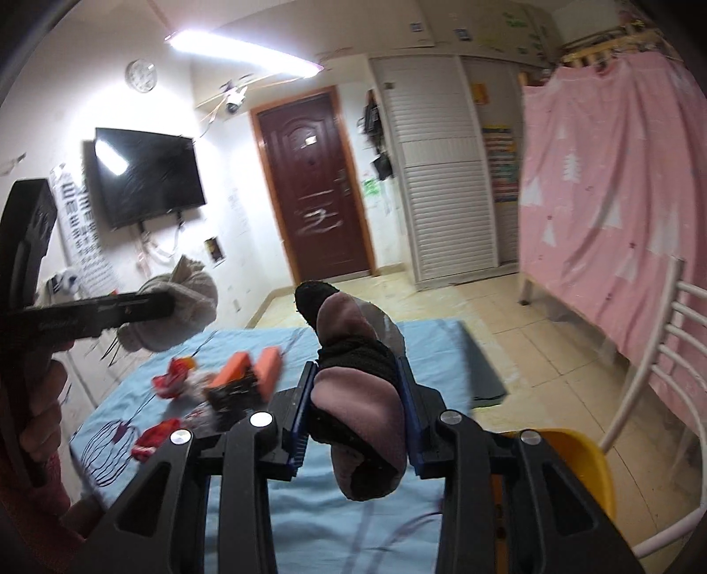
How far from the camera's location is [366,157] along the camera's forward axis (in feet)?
7.611

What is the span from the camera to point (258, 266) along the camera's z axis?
2.654 metres

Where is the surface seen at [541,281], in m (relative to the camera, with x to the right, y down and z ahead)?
(1.140, -0.122, 1.369)

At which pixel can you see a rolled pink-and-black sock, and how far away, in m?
(358, 397), 0.091 m

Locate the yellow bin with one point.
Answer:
(579, 459)

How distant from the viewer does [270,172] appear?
2383 millimetres

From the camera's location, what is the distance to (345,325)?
121mm

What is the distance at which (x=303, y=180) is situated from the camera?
2461 millimetres

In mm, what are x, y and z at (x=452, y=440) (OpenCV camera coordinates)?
(28, 40, 68)

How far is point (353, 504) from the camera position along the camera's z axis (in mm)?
163

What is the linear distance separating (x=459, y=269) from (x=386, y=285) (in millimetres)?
685

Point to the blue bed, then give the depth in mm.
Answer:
(283, 512), 160 mm

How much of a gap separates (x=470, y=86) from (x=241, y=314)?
2730 mm

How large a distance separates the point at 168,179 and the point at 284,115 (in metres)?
1.520

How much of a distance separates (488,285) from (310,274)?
1.772 meters

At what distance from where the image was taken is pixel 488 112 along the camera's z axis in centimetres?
163.8

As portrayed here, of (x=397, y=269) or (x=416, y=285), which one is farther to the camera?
(x=397, y=269)

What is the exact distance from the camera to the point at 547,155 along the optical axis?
1081 mm

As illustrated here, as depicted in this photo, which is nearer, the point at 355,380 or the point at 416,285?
the point at 355,380

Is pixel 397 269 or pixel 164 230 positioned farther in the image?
pixel 397 269
